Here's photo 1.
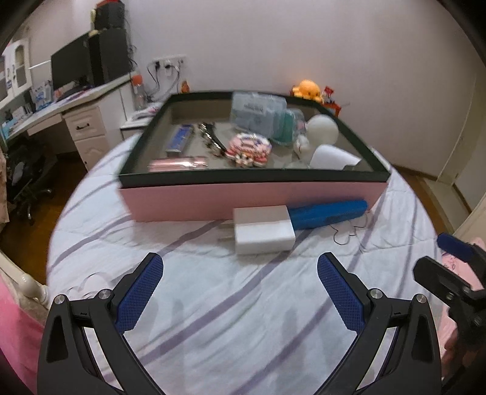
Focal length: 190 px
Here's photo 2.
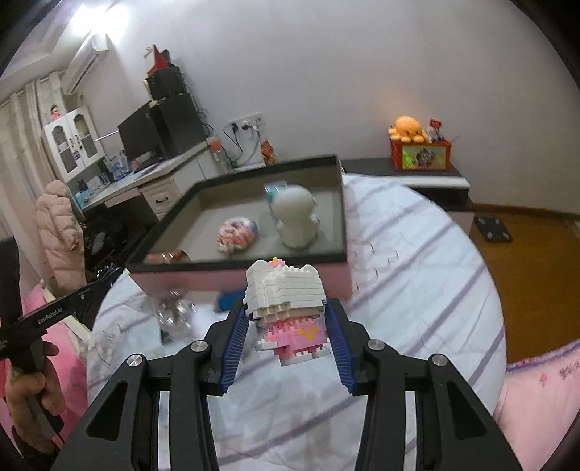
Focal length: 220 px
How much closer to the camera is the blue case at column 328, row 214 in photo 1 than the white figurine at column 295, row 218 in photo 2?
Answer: 2.9 inches
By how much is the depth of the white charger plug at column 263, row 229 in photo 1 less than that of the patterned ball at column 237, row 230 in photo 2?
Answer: 5.4 inches
